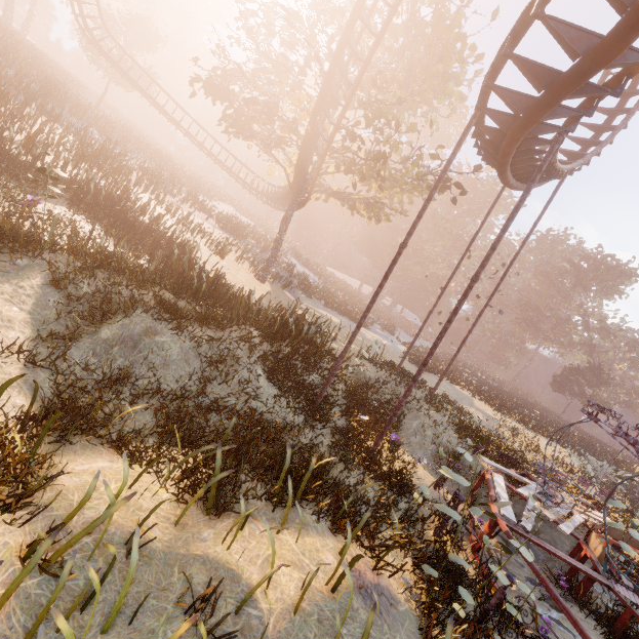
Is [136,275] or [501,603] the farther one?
[136,275]

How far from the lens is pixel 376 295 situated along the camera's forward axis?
9444 mm

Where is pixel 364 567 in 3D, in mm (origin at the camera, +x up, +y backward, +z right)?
(-4147, -5450, 752)

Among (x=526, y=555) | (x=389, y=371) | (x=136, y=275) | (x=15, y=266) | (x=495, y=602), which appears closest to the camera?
(x=526, y=555)

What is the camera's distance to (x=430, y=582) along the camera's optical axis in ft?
20.2

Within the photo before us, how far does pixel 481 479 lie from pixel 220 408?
8.54 m

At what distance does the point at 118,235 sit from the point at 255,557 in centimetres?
1256

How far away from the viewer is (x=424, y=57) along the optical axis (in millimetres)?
17644

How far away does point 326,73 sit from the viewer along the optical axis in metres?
14.1

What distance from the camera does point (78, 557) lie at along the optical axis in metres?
3.50

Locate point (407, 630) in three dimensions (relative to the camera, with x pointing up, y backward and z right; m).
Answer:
(-4.64, -4.86, 1.31)

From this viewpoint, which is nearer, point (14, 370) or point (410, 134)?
point (14, 370)

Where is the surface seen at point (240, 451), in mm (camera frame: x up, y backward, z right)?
(-2609, -6436, -1557)

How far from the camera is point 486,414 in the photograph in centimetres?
2211

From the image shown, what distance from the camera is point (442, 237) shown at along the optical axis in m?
60.0

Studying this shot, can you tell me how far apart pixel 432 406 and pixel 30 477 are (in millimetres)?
13907

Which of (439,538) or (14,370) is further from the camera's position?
(439,538)

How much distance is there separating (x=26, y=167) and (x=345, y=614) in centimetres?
1640

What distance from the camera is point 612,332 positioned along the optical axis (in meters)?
48.5

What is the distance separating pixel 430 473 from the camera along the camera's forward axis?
36.2 feet

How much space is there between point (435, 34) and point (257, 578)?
24.5 metres

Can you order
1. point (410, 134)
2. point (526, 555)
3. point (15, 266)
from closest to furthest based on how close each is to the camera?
point (526, 555)
point (15, 266)
point (410, 134)

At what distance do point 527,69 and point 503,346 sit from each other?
68.0 metres
